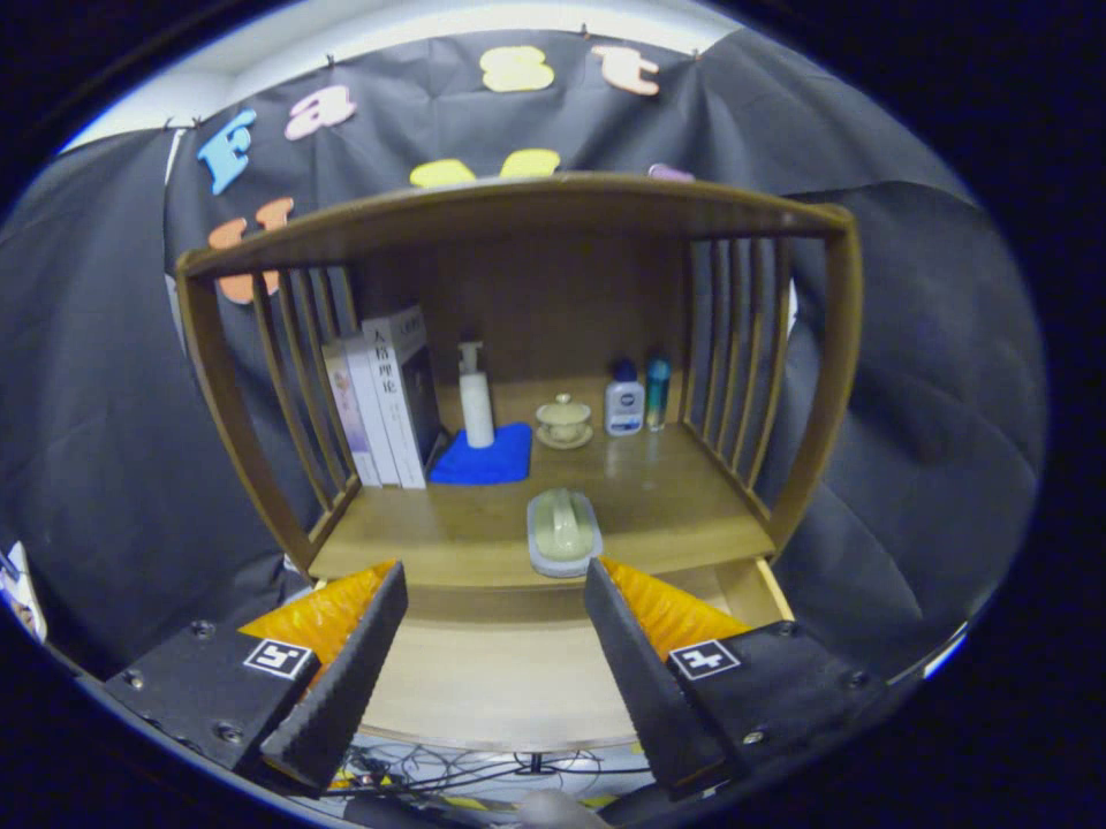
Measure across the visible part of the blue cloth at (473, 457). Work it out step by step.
Actual size ≈ 14.0 cm
Edge pixels: (438, 462), (530, 450)
Size in pixels = √((530 − 438)² + (462 − 450)²) = 93 px
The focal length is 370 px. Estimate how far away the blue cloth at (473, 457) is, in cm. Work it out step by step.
Depth = focal length × actual size ÷ size in pixels = 370 × 14.0 ÷ 93 = 55.7 cm
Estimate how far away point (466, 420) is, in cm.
57.4
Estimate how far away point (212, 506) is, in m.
0.881
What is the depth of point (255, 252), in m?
0.232
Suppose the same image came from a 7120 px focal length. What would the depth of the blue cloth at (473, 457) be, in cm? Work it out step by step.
Depth = focal length × actual size ÷ size in pixels = 7120 × 14.0 ÷ 93 = 1071.8 cm
